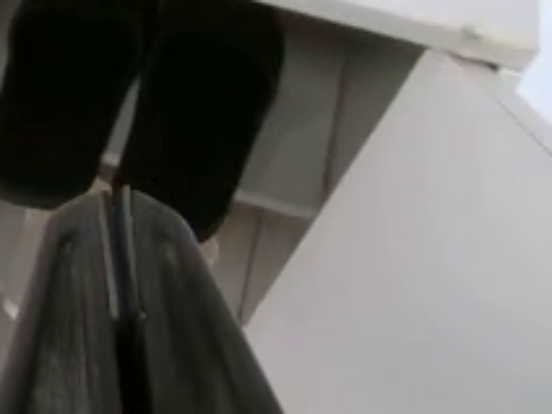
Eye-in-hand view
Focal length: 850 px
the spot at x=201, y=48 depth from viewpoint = 60.9 cm
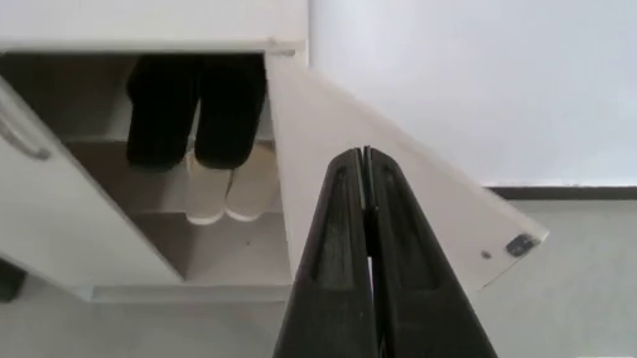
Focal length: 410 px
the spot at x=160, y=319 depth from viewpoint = 107.6 cm
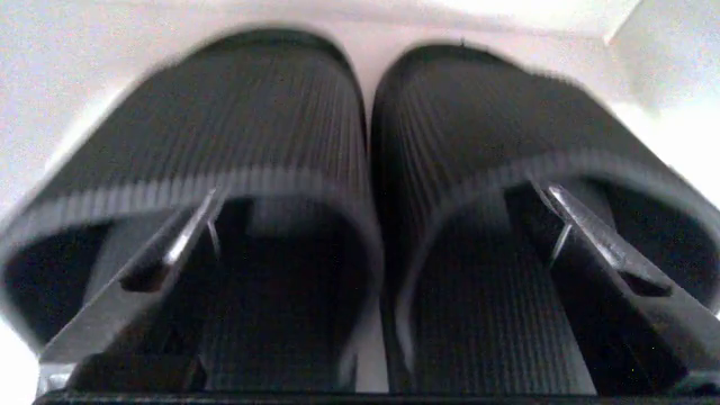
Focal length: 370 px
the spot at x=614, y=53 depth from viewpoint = 23.2 cm
